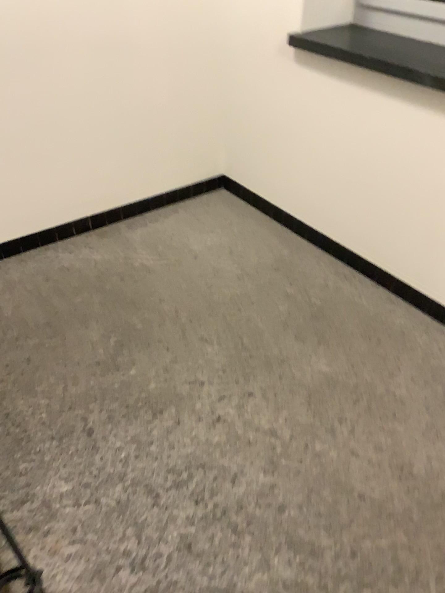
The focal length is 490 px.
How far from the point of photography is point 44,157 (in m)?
2.47

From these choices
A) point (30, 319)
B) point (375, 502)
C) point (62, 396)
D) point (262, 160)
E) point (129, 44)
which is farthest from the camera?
point (262, 160)

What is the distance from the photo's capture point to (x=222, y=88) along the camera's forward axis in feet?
9.30

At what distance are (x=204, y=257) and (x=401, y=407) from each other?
126 cm

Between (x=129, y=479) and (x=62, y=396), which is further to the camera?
(x=62, y=396)

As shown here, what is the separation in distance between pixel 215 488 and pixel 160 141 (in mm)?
1972

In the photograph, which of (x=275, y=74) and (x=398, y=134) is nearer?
(x=398, y=134)

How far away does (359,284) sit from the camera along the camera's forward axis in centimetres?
245

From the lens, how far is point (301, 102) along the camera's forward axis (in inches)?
95.5

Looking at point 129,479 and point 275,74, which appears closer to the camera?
point 129,479

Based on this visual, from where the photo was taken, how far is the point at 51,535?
1.50 m

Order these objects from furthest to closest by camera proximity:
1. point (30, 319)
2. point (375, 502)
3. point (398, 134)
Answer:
1. point (30, 319)
2. point (398, 134)
3. point (375, 502)

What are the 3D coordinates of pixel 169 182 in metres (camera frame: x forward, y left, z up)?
(3.04, 0.32, 0.66)

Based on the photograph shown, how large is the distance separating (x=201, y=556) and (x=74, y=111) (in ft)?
6.73

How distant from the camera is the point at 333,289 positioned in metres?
2.43

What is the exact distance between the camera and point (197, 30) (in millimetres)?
2641

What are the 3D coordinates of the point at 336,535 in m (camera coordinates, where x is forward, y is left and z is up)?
(1.50, -0.35, -0.74)

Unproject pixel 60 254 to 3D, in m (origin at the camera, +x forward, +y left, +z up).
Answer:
(2.65, 0.87, 0.19)

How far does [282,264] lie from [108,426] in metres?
1.25

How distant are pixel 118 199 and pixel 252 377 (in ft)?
4.73

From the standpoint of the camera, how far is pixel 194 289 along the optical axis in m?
2.43

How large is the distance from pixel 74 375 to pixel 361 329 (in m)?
1.25

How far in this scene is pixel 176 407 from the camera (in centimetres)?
187
